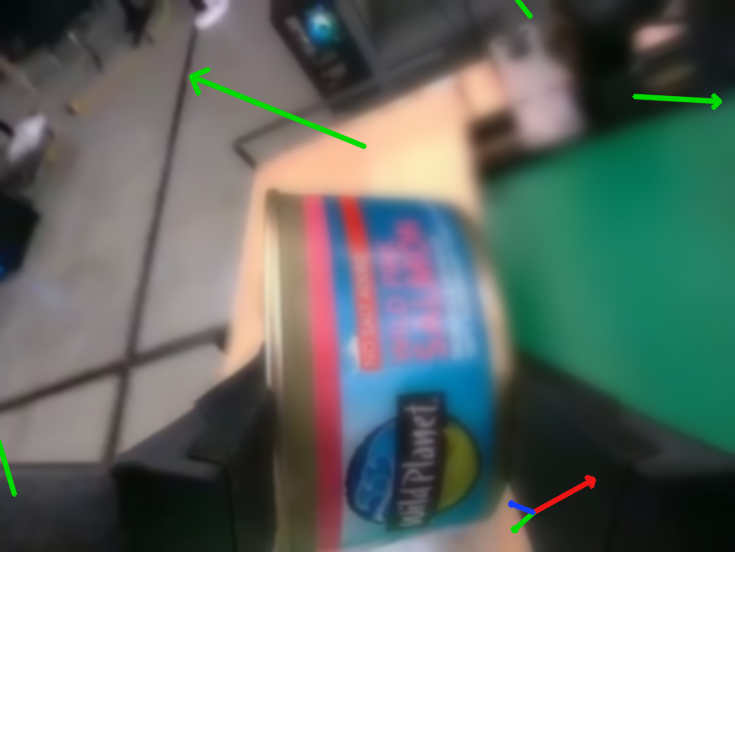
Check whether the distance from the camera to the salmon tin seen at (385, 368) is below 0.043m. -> no
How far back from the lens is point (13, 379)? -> roughly 2.29m
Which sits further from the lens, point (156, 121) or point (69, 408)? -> point (156, 121)
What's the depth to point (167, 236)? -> roughly 2.28m
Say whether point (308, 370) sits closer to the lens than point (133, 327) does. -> yes
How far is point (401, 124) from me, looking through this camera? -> roughly 0.41m
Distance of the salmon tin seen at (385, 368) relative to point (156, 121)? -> roughly 3.33m
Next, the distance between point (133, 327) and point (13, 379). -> roughly 0.81m
